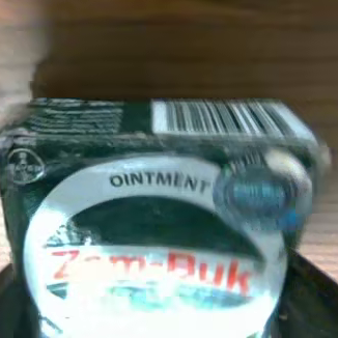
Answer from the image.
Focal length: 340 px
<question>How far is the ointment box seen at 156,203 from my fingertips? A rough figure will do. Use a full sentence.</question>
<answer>The distance separating the ointment box seen at 156,203 from the fingertips is 4cm.</answer>
